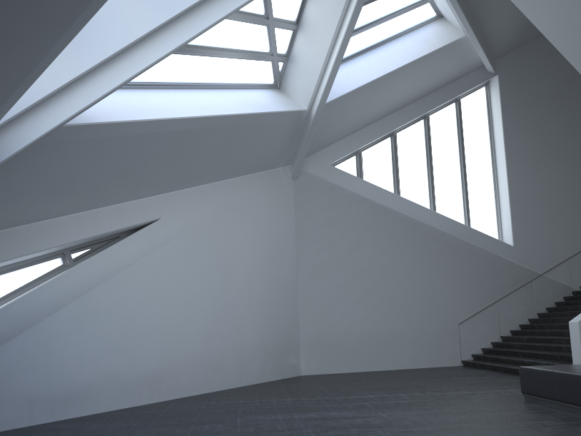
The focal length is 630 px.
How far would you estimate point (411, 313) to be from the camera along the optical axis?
62.5 feet

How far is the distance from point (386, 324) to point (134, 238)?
30.1 feet

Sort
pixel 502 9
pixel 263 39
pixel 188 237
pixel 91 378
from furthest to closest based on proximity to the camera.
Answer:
pixel 502 9, pixel 263 39, pixel 188 237, pixel 91 378

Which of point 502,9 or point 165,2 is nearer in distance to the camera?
point 165,2

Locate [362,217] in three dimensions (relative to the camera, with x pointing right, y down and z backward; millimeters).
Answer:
(2169, -18, -19033)

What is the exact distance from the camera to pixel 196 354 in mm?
13333

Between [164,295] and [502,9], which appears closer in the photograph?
[164,295]

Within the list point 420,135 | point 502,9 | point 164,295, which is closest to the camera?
point 164,295

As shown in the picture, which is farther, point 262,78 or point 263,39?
point 262,78

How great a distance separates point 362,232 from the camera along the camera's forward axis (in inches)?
745

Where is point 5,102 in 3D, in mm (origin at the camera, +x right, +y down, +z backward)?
(-2967, -1203, -6552)

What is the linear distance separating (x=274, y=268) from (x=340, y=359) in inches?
136

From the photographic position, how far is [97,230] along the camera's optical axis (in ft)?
37.5

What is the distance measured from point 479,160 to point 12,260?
16.1m

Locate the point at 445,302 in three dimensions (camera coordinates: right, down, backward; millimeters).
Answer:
(4748, 2614, -19511)

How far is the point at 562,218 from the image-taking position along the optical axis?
21666mm

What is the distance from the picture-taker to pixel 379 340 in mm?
18507

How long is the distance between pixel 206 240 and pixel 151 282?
2.16 m

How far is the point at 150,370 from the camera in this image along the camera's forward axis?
12.0 meters

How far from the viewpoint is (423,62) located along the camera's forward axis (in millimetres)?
18842

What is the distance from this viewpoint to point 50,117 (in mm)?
8679

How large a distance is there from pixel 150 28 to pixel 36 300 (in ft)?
15.0

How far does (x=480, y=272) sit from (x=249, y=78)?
32.3 ft
